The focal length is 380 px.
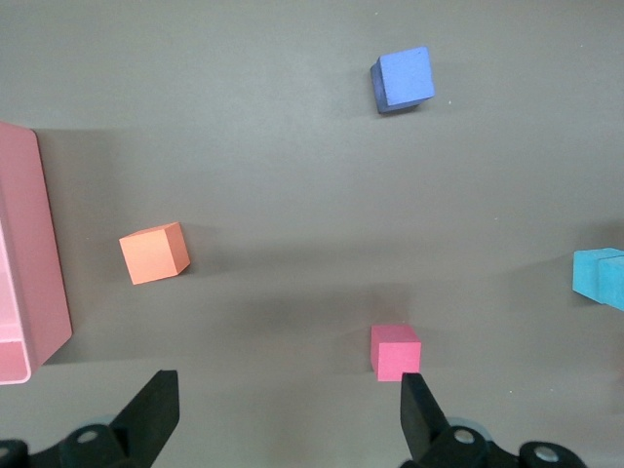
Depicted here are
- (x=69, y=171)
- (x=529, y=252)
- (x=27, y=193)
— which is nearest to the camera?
(x=27, y=193)

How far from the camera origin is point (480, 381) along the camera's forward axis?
600 millimetres

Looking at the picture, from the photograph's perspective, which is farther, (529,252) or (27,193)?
(529,252)

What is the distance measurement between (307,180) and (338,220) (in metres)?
0.072

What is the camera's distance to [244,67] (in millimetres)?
497

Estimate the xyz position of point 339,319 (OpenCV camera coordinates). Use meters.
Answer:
(0.037, 0.122, 0.570)

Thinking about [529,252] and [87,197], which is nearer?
[87,197]

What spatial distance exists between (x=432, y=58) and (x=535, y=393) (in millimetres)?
543

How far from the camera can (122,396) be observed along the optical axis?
1.905 feet

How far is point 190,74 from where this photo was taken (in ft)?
1.628

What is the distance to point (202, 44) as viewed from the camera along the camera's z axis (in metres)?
0.490

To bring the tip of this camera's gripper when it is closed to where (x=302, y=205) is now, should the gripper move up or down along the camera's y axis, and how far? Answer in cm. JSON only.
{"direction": "up", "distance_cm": 10.9}

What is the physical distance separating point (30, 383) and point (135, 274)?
0.282 meters

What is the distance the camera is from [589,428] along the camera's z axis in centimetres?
62.3

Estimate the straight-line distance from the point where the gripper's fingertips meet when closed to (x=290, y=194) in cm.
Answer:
38.8

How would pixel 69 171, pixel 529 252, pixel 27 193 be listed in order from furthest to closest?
pixel 529 252 → pixel 69 171 → pixel 27 193

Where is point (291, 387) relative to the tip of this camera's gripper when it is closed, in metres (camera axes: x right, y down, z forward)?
(-0.027, 0.171, 0.425)

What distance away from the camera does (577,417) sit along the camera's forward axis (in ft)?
2.030

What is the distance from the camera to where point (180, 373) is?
578 millimetres

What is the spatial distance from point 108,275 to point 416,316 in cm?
45.9

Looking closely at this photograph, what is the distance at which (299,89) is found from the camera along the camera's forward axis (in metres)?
0.505

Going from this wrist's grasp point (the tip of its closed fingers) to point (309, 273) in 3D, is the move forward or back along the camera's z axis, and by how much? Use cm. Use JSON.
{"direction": "forward", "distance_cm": 39.0}

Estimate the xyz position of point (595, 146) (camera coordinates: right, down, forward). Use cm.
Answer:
(40.0, -13.1, 53.5)

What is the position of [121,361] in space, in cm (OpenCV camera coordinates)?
(-29.4, 18.7, 57.0)

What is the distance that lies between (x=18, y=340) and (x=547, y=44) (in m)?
0.857

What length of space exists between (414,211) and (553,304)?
0.882 ft
